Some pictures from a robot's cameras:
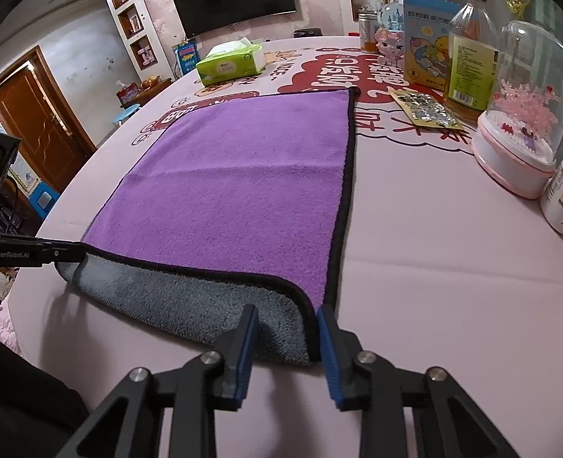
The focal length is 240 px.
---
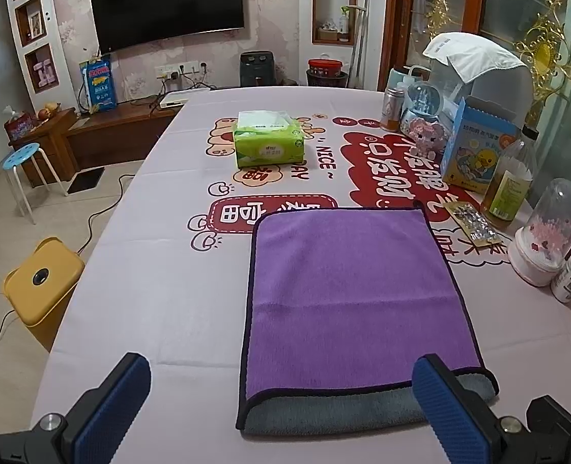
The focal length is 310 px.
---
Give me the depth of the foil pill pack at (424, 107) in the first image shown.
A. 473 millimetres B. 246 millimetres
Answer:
B
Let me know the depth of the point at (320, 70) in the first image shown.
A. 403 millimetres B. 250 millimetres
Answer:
A
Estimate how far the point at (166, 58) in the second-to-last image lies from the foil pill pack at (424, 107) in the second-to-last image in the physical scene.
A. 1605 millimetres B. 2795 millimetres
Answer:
B
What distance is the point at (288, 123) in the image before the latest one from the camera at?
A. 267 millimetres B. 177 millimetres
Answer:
A
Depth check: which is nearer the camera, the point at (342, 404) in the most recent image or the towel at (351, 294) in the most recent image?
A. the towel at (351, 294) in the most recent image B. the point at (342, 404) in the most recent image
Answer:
B
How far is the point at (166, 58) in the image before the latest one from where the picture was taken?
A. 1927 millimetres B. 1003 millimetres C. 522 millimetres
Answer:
A
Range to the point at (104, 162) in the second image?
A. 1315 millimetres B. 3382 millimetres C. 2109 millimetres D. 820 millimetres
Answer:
C
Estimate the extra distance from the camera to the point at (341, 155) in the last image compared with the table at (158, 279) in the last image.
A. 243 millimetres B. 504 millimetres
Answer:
A
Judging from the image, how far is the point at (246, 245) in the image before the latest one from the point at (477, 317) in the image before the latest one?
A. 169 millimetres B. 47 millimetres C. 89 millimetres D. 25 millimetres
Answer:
A
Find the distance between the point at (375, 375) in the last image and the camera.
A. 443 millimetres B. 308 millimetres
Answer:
B
